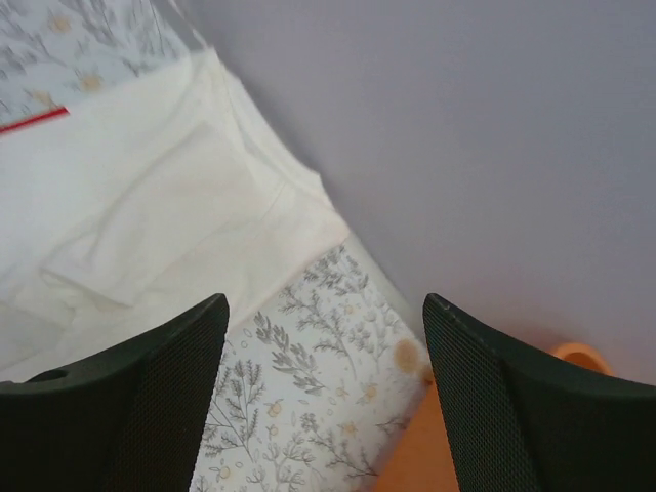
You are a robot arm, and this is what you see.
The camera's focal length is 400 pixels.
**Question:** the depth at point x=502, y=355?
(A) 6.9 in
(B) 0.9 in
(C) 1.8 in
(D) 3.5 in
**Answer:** (D)

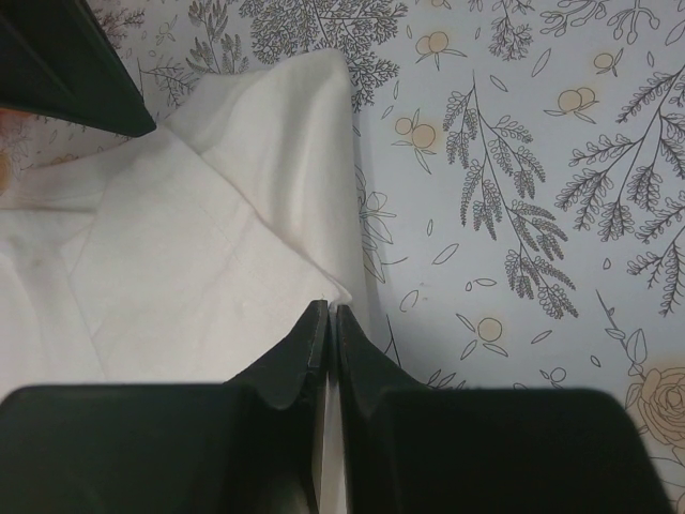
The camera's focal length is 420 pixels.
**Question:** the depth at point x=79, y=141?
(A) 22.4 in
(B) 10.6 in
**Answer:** (B)

